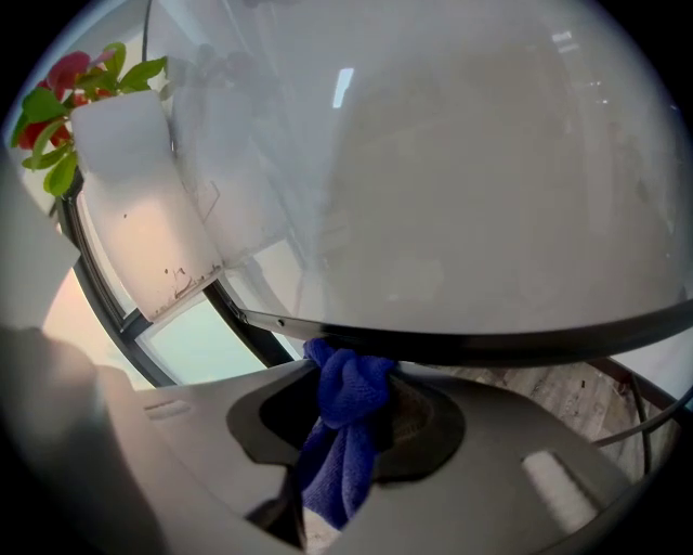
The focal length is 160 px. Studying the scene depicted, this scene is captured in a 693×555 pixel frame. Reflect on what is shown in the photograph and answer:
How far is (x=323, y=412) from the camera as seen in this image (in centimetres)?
7.9

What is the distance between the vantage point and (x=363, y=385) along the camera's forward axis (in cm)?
7.9

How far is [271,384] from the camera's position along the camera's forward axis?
0.065 meters

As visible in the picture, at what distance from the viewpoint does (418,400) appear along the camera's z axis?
0.060 metres

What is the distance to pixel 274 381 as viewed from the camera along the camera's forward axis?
2.69 inches

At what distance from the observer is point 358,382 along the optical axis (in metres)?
0.080

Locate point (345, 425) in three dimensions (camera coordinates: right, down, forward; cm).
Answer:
(-0.1, 8.5, 7.5)

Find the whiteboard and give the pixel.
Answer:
(455, 163)

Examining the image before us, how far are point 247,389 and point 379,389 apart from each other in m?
0.067

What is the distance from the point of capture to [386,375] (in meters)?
0.083

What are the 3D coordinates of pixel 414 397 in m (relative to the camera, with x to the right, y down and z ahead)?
(0.031, 0.057, 0.063)

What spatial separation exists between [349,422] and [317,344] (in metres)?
0.051

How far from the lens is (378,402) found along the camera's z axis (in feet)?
0.246

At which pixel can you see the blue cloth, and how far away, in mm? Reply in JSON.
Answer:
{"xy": [349, 385], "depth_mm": 80}

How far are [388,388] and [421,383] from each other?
0.070 ft
